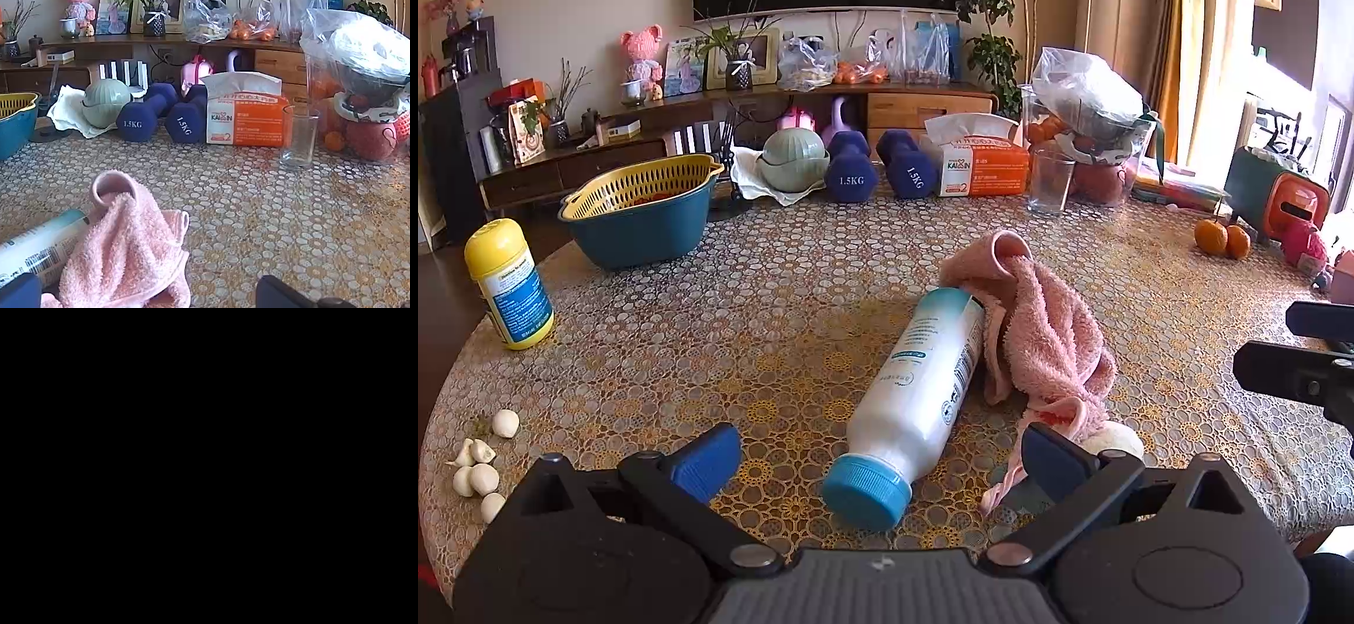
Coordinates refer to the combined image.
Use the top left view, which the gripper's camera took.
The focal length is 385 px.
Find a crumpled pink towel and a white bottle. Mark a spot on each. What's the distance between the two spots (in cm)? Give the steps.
Crumpled pink towel: pixel (127, 256), depth ≈ 28.1 cm
White bottle: pixel (19, 250), depth ≈ 29.7 cm
Difference in the image plane ≈ 8.9 cm
Depth difference = 29.7 - 28.1 = 1.6 cm
Total distance = √(difference in the image plane² + depth difference²) = √(8.9² + 1.6²) = 9.0 cm
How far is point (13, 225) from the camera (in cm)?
41.7
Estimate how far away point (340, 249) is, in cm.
35.0
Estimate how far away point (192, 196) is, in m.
0.457
